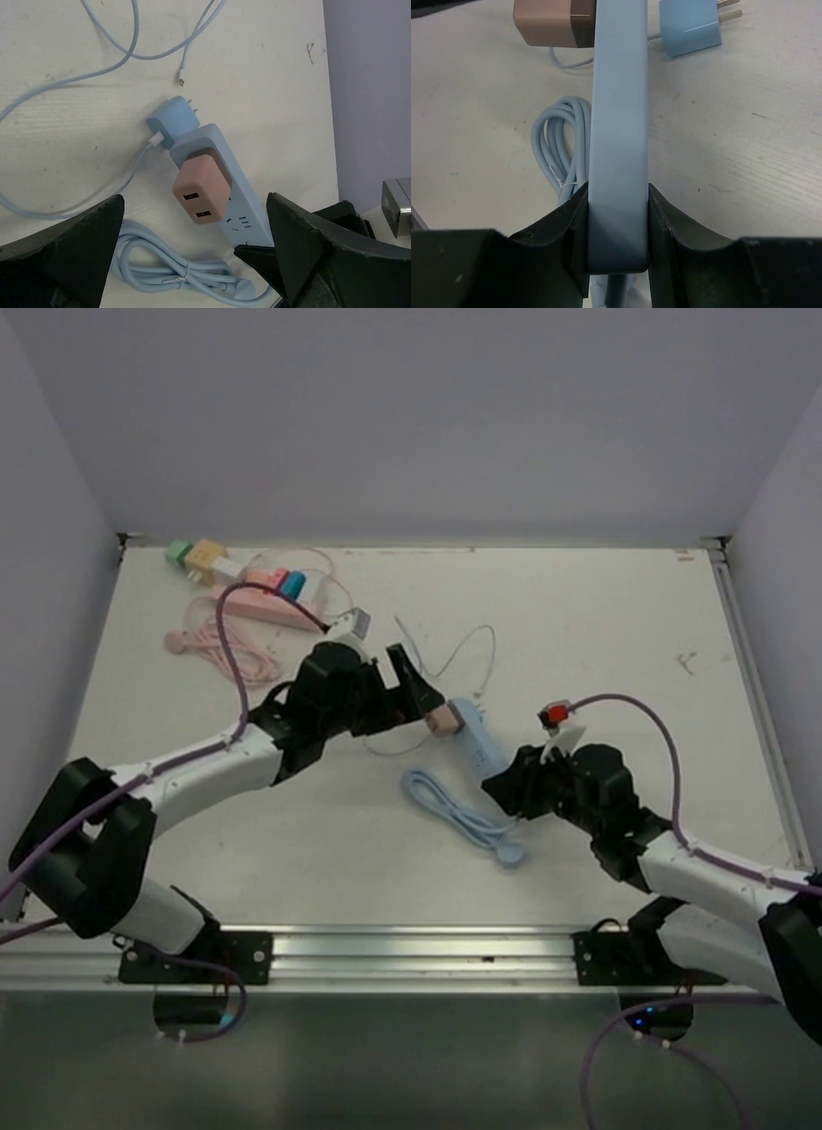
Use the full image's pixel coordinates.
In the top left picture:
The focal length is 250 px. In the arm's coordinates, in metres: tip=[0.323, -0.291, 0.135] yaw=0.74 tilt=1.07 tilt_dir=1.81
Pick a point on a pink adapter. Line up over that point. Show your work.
Pink adapter: at (200, 189)
Going straight down, the gripper lands at: (114, 184)
Gap right in the image ≈ 0.015 m
Gap up in the image ≈ 0.003 m
Image right, in the arm's axes = (cos(yaw), sin(yaw)) = (cos(0.74), sin(0.74)) = (0.738, 0.674)
Image up, in the arm's axes = (-sin(yaw), cos(yaw)) = (-0.674, 0.738)
Move = gap right × image right + gap up × image up = 0.015 × (0.738, 0.674) + 0.003 × (-0.674, 0.738) = (0.009, 0.012) m
New position = tip + move = (0.323, -0.291) + (0.009, 0.012) = (0.332, -0.279) m
Length of the move = √(0.009² + 0.012²) = 0.015 m
Lined up before moving (within 0.02 m)? 0.015 < 0.02, so yes
